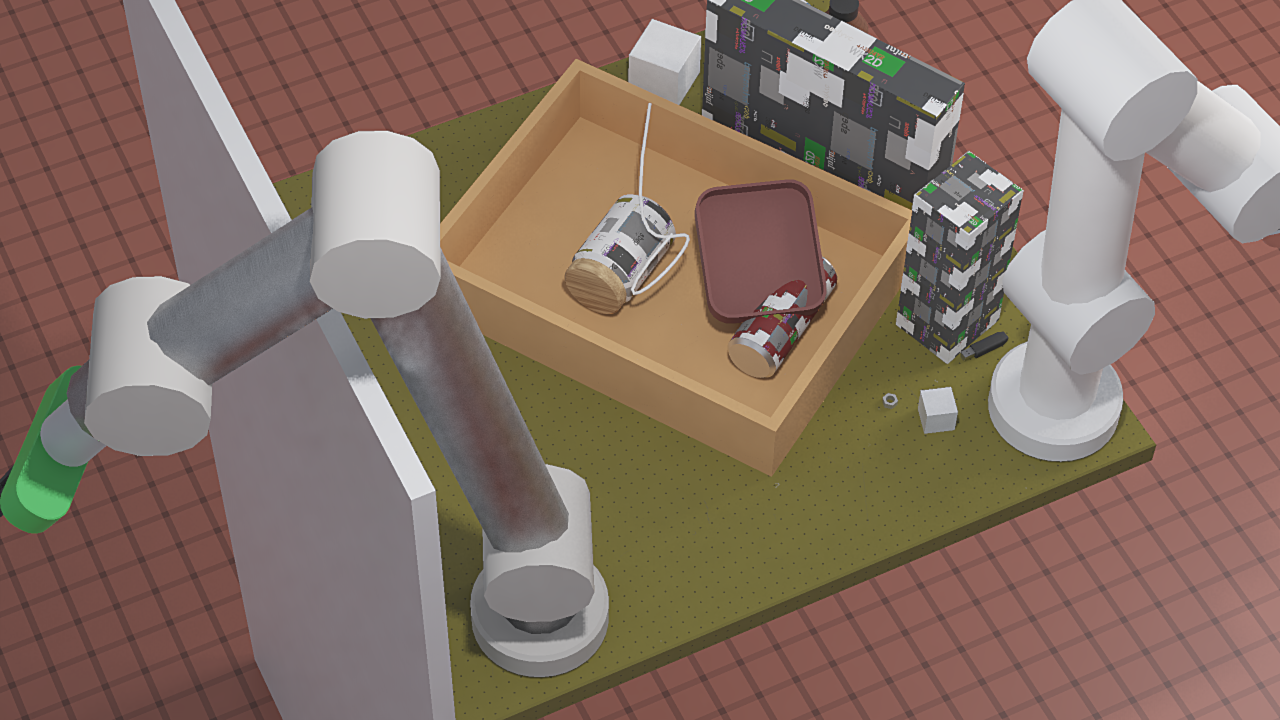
> Estimate how far from the lens the box at (829,95) is. (in m)
It's 2.72 meters away.
> At what distance from the camera does the jar at (618,254) appear in m?
Approximately 2.70 meters.
> Estimate depth: the cube at (937,410). (in m)
Estimated at 2.64 meters.
